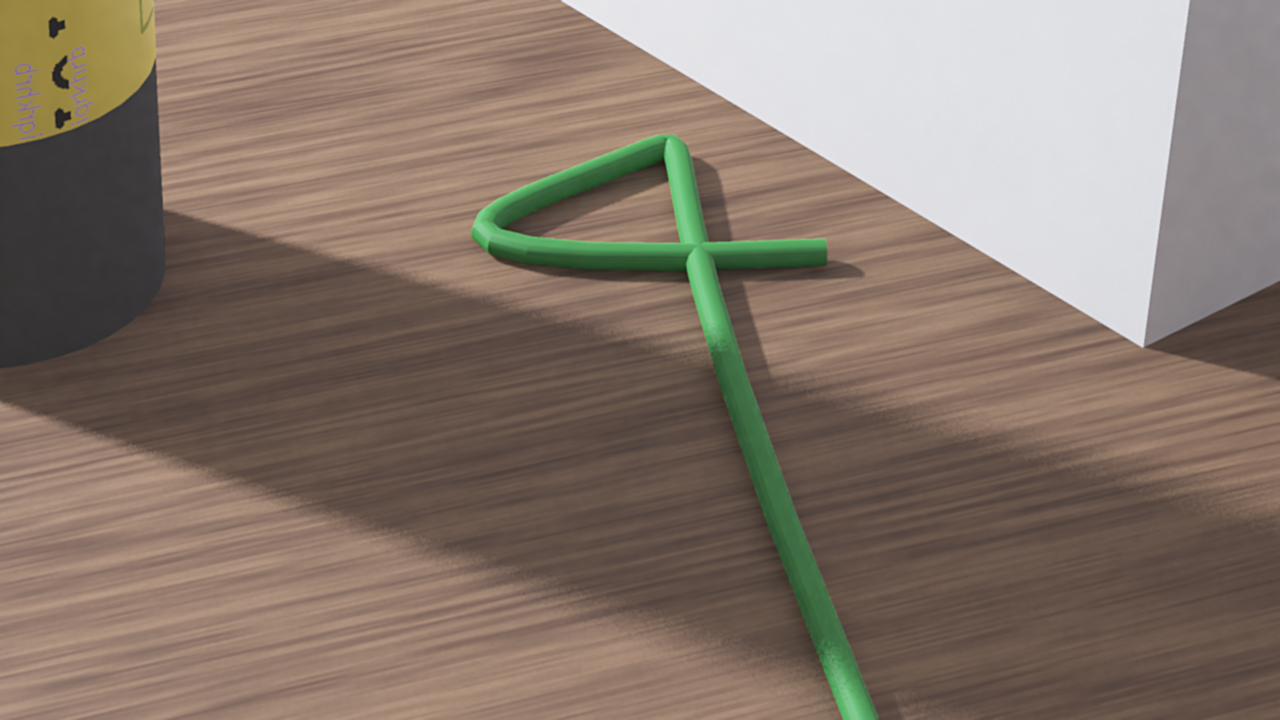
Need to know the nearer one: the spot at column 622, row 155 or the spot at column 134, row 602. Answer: The spot at column 134, row 602.
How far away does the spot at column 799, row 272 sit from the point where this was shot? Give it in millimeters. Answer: About 586 millimeters.
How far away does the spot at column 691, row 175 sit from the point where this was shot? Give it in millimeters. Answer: About 603 millimeters.
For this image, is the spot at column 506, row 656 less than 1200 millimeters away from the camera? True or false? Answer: True.
